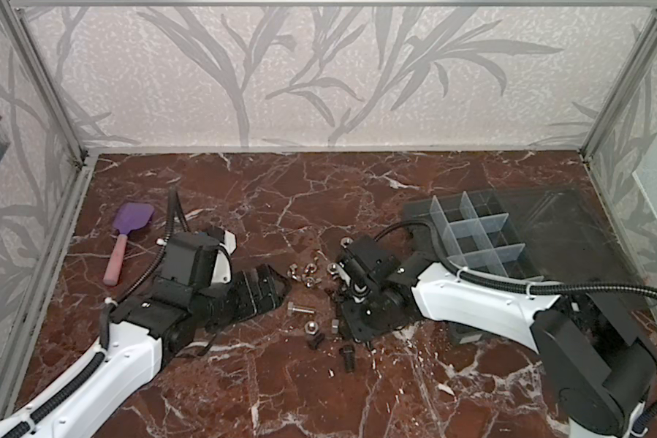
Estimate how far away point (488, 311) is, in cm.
58.8
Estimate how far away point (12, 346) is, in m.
0.988
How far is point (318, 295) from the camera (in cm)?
100.4
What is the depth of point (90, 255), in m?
1.065
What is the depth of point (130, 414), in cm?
86.5
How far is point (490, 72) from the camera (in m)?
1.132
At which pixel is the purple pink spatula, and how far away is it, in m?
(128, 217), 1.101 m
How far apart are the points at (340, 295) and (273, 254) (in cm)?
16.4
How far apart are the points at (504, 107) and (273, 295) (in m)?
0.745
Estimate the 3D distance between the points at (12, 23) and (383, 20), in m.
0.690
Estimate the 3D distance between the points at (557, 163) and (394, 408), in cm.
69.9
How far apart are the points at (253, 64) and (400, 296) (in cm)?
62.8
